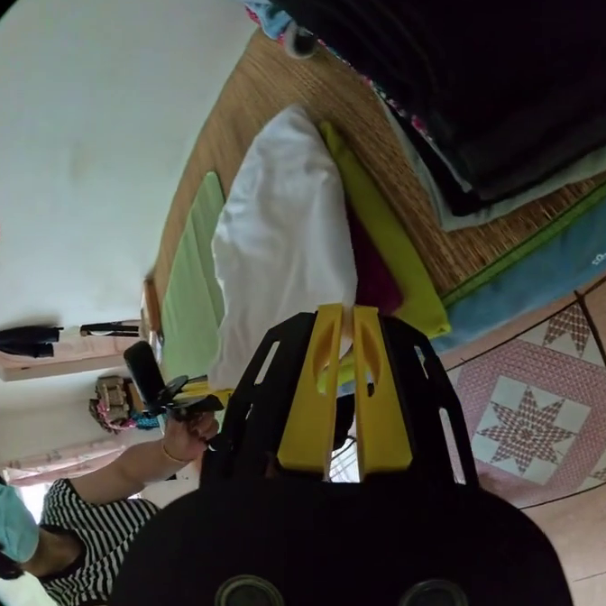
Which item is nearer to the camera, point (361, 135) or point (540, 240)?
point (540, 240)

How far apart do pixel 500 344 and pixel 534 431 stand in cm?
39.0

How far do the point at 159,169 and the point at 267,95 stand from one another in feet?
2.337

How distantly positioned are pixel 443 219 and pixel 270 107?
1.932ft

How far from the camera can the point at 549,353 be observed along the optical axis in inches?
23.36

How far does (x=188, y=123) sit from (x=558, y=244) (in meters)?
1.237

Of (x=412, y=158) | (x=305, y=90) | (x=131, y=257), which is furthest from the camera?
(x=131, y=257)

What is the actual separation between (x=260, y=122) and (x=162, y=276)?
47.43 inches

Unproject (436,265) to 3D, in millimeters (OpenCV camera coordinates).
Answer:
(147, -43, 255)

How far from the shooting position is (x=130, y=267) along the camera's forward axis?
147.9 centimetres

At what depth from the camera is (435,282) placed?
0.846ft

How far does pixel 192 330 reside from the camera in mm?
1118

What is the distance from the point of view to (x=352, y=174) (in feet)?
1.082

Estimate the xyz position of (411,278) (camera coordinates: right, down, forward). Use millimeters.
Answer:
(124, -29, 272)

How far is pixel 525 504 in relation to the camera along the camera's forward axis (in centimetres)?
58.7

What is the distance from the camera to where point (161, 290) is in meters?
1.534

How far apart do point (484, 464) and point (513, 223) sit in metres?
1.112

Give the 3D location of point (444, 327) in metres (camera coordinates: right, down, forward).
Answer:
(0.151, 0.027, 0.244)

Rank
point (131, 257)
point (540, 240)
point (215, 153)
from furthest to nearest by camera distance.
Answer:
point (131, 257) > point (215, 153) > point (540, 240)

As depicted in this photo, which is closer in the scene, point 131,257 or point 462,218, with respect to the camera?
point 462,218

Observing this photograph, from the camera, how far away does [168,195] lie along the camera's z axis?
1162 millimetres

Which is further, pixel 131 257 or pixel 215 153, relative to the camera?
pixel 131 257

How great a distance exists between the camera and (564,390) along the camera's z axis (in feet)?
1.775
